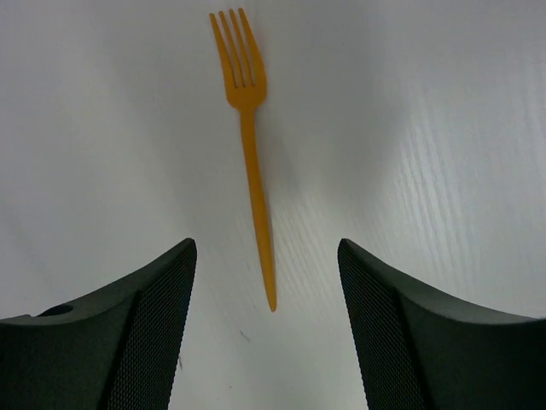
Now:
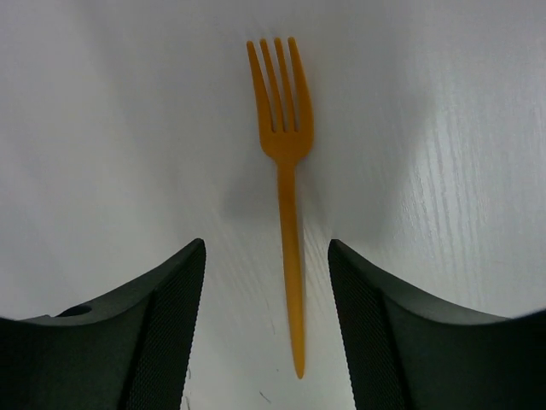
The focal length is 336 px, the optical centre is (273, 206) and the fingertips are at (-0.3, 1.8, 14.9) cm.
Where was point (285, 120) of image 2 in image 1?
[244, 77]
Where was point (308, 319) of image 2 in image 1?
[276, 252]
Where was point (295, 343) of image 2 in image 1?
[267, 277]
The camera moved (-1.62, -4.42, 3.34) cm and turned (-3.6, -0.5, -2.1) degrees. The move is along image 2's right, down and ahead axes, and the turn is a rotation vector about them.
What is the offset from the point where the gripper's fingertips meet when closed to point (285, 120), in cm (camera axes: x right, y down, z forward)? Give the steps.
In image 1: (244, 77)
Lens distortion: small
Corrected for the turn = (244, 77) rotated by (3.6, 0.5, 2.1) degrees = (251, 51)
Shift in y = 51 − 120 = -69 px
Pixels from centre = 51 − 206 = -155 px
Depth = (focal length × move down − pixels from centre × move ahead) ÷ shift = (336 × (-4.42) − (-155) × 3.34) ÷ (-69) = (-1485.12 − (-517.7)) ÷ (-69) = -967.42 ÷ (-69) = 14.0 cm
Right of the camera = (x − centre x) × depth ÷ focal length = (285 − 273) × 14.0 ÷ 336 = 0.5 cm
Down from the camera = (y − centre y) × depth ÷ focal length = (120 − 206) × 14.0 ÷ 336 = -3.6 cm
From the fingertips = (right, down, depth) − fingertips = (0.5, -3.6, 14.0) − (-0.3, 1.8, 14.9) = (0.8, -5.4, -0.9) cm
Is that point where the fingertips would close? no
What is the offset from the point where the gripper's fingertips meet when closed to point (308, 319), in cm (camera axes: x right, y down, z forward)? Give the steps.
In image 1: (276, 252)
Lens distortion: small
Corrected for the turn = (276, 252) rotated by (3.6, 0.5, 2.1) degrees = (278, 231)
Shift in y = 231 − 319 = -88 px
Pixels from centre = 231 − 206 = 25 px
Depth = (focal length × move down − pixels from centre × move ahead) ÷ shift = (336 × (-4.42) − 25 × 3.34) ÷ (-88) = (-1485.12 − 83.5) ÷ (-88) = -1568.62 ÷ (-88) = 17.8 cm
Right of the camera = (x − centre x) × depth ÷ focal length = (308 − 273) × 17.8 ÷ 336 = 1.9 cm
Down from the camera = (y − centre y) × depth ÷ focal length = (319 − 206) × 17.8 ÷ 336 = 6.0 cm
From the fingertips = (right, down, depth) − fingertips = (1.9, 6.0, 17.8) − (-0.3, 1.8, 14.9) = (2.2, 4.2, 2.9) cm
Is that point where the fingertips would close? no
